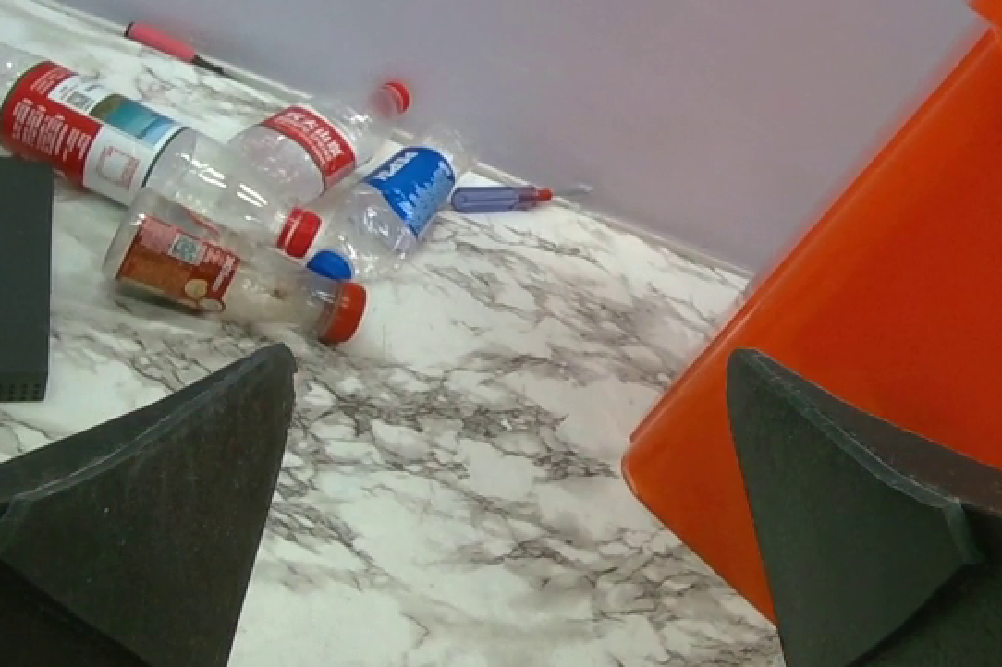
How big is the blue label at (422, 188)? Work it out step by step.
Real span ≈ 5.5 cm
Endpoints: (393, 157), (439, 207)
Span in the image = √((439 − 393)² + (207 − 157)²) = 68 px
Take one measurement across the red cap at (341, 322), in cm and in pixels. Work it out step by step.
Real span ≈ 4.0 cm
Endpoints: (334, 343), (356, 284)
Span in the image = √((356 − 334)² + (343 − 284)²) = 63 px
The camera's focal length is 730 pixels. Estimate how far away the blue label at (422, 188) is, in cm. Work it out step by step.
Distance from the camera = focal length × real span / span in the image = 730 × 5.5 / 68 = 59.0 cm
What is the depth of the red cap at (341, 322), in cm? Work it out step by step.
Distance from the camera = focal length × real span / span in the image = 730 × 4.0 / 63 = 46.3 cm
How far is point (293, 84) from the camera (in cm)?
68.2
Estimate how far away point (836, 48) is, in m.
0.71
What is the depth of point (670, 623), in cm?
45.7
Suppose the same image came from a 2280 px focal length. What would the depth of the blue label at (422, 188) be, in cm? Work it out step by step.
Distance from the camera = focal length × real span / span in the image = 2280 × 5.5 / 68 = 184.4 cm
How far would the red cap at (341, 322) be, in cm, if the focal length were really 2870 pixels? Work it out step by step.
Distance from the camera = focal length × real span / span in the image = 2870 × 4.0 / 63 = 182.2 cm
